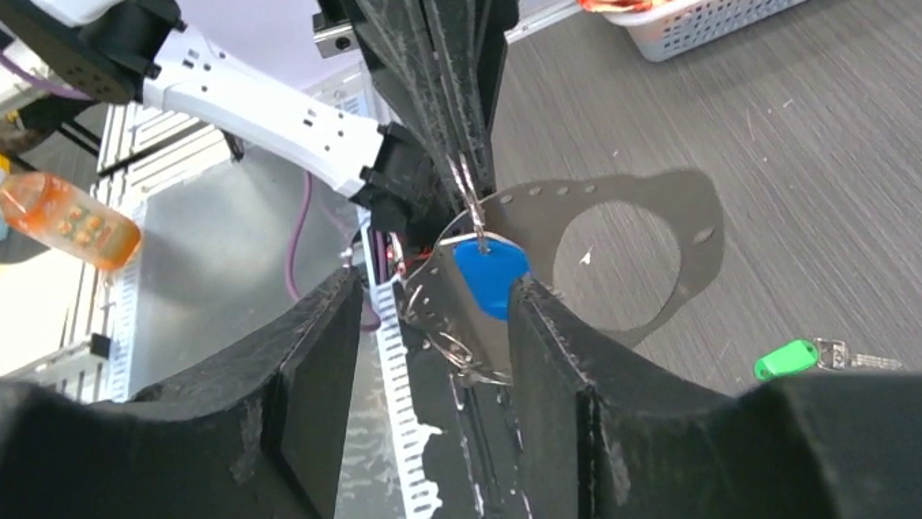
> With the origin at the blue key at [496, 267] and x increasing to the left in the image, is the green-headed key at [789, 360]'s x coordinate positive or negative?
Negative
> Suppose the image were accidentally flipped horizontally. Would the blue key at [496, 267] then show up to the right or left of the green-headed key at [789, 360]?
Right
